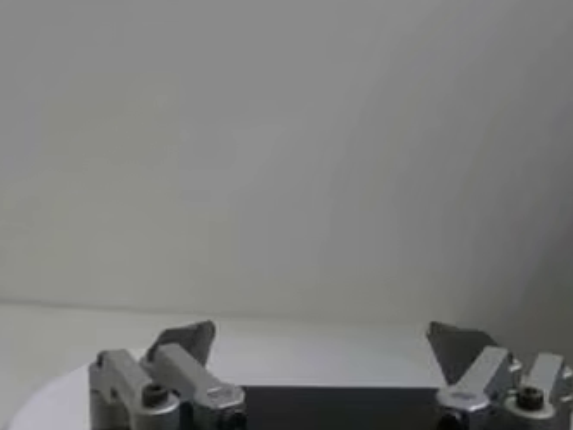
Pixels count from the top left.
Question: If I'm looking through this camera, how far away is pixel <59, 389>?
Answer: 377 millimeters.

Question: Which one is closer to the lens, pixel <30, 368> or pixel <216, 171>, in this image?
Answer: Pixel <30, 368>.

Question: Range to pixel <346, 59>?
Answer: 685 millimeters.

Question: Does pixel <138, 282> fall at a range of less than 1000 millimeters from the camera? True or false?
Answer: True.

